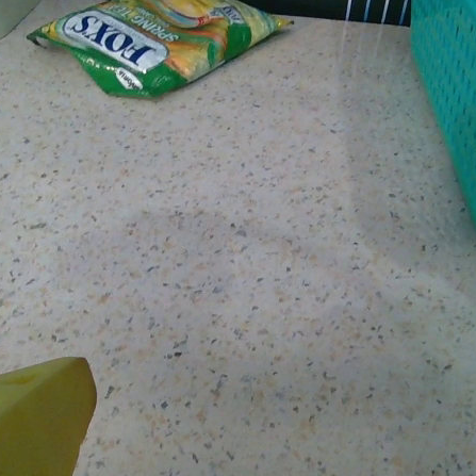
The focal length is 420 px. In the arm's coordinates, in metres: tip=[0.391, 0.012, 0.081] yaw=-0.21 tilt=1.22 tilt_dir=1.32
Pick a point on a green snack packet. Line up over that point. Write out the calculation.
Green snack packet: at (154, 34)
Spot straight below the gripper: (280, 464)
Gap right in the picture ≈ -0.099 m
Gap up in the picture ≈ 0.274 m
Picture right, in the arm's axes = (cos(yaw), sin(yaw)) = (cos(-0.21), sin(-0.21)) = (0.978, -0.208)
Picture up, in the arm's axes = (-sin(yaw), cos(yaw)) = (0.208, 0.978)
Move = gap right × picture right + gap up × picture up = -0.099 × (0.978, -0.208) + 0.274 × (0.208, 0.978) = (-0.040, 0.289) m
Target = tip + move = (0.391, 0.012) + (-0.040, 0.289) = (0.351, 0.301) m
Distance to move = √((-0.040)² + 0.289²) = 0.292 m
Lined up before the move (within 0.02 m)? 0.292 ≥ 0.02, so no
